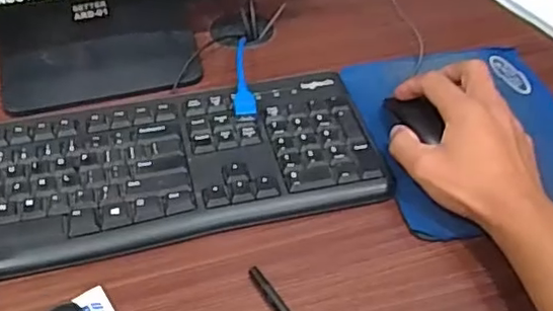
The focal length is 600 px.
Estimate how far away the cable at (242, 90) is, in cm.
53.0
